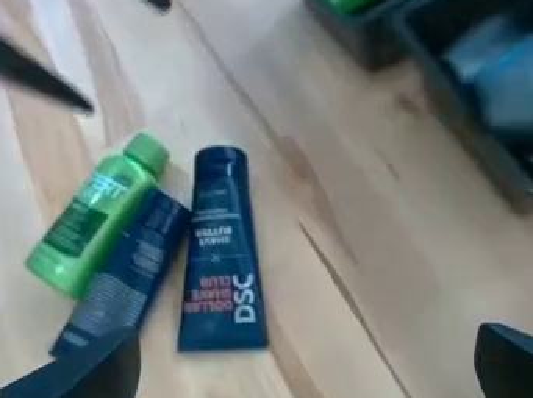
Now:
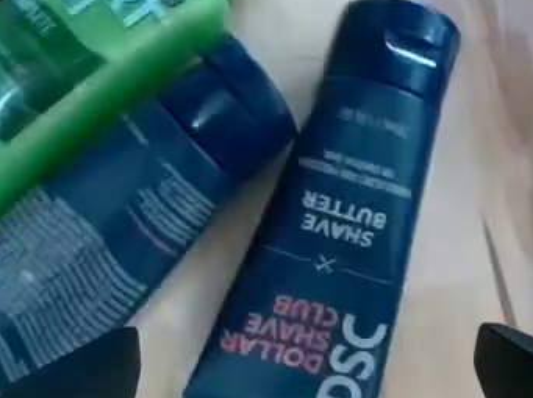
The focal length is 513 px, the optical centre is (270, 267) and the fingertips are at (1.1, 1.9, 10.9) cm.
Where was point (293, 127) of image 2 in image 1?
[187, 210]
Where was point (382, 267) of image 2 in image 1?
[239, 249]
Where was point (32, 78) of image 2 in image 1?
[83, 231]
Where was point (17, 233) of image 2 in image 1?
[91, 295]
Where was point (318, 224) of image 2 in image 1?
[204, 241]
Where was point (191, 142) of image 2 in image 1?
[149, 230]
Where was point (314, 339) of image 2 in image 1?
[224, 293]
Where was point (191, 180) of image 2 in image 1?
[152, 244]
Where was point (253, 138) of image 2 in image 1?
[172, 220]
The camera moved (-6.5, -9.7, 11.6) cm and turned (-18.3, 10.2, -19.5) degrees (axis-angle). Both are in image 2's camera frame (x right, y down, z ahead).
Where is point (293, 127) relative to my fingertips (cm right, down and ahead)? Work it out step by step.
Match in image 1: (187, 210)
Lens distortion: small
Corrected for the turn = (187, 210) rotated by (18.3, -10.2, 19.5) degrees = (135, -19)
Disparity in x = 135 - 293 = -158 px
Pixels from centre = 135 - 270 = -135 px
Depth = (focal length · move right - pixels from centre · move ahead) / disparity = (513 · (-6.5) - (-135) · 11.6) / (-158) = (-3334.5 - (-1566)) / (-158) = -1768.5 / (-158) = 11.2 cm
Right of the camera = (x - centre x) · depth / focal length = (293 - 270) · 11.2 / 513 = 0.5 cm
Down from the camera = (y - centre y) · depth / focal length = (127 - 267) · 11.2 / 513 = -3.1 cm
From the fingertips = (right, down, depth) - fingertips = (0.5, -3.1, 11.2) - (1.1, 1.9, 10.9) = (-0.6, -5.0, 0.3) cm
Between the fingers? no
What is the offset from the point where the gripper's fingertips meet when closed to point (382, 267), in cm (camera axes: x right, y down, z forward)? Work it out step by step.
Match in image 1: (239, 249)
Lens distortion: small
Corrected for the turn = (239, 249) rotated by (18.3, -10.2, 19.5) degrees = (179, 50)
Disparity in y = 50 - 267 = -217 px
Pixels from centre = 50 - 267 = -217 px
Depth = (focal length · move down - pixels from centre · move ahead) / disparity = (513 · (-9.7) - (-217) · 11.6) / (-217) = (-4976.1 - (-2517.2)) / (-217) = -2458.9 / (-217) = 11.3 cm
Right of the camera = (x - centre x) · depth / focal length = (382 - 270) · 11.3 / 513 = 2.5 cm
Down from the camera = (y - centre y) · depth / focal length = (267 - 267) · 11.3 / 513 = 0.0 cm
From the fingertips = (right, down, depth) - fingertips = (2.5, 0.0, 11.3) - (1.1, 1.9, 10.9) = (1.4, -1.9, 0.4) cm
Between the fingers? maybe
